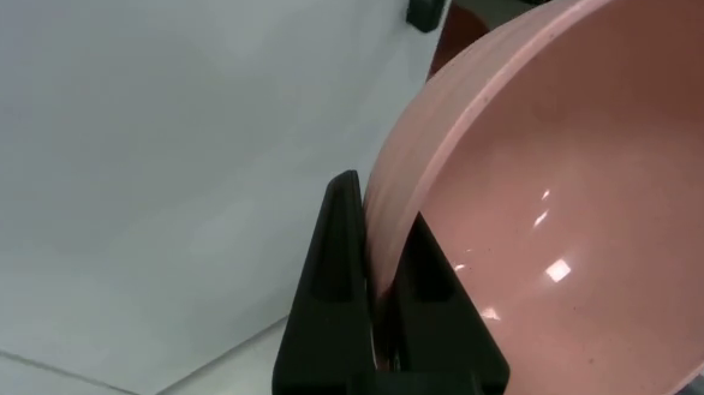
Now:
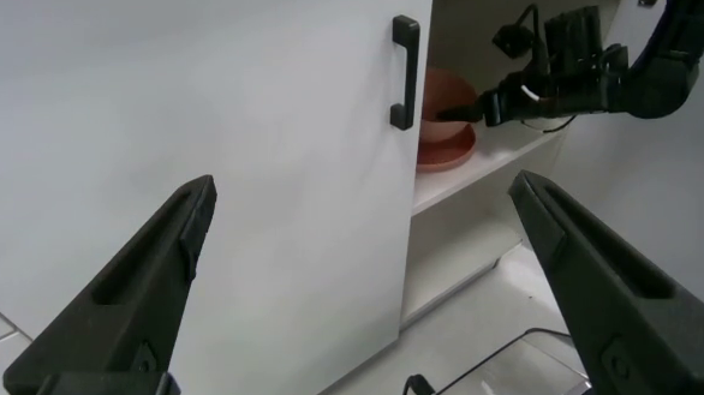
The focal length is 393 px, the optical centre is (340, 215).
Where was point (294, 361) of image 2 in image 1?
[254, 305]
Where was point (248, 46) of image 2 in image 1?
out of view
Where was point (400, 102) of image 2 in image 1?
out of view
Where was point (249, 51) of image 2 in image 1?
out of view
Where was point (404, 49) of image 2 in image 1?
out of view
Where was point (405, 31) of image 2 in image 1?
out of view
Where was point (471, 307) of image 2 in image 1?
hidden
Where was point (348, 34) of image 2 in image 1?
out of view
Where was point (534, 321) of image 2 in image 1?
hidden
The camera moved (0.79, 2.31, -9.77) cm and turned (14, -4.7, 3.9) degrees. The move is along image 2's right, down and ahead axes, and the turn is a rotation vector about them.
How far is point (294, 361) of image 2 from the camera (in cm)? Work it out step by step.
Match in image 1: (254, 305)
Lens distortion: small
With the camera's turn undone = (254, 305) rotated by (-14, 4.7, -3.9) degrees = (291, 417)
Disparity in y = 417 - 361 = 56 px
Pixels from centre = 417 - 215 = 202 px
Depth = (focal length * move down - pixels from centre * move ahead) / disparity = (393 * 2.31 - 202 * (-9.77)) / 56 = (907.83 - (-1973.54)) / 56 = 2881.37 / 56 = 51.5 cm
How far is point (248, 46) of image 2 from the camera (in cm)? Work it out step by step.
Match in image 1: out of view, so can't triangulate
Depth ~ 25.2 cm
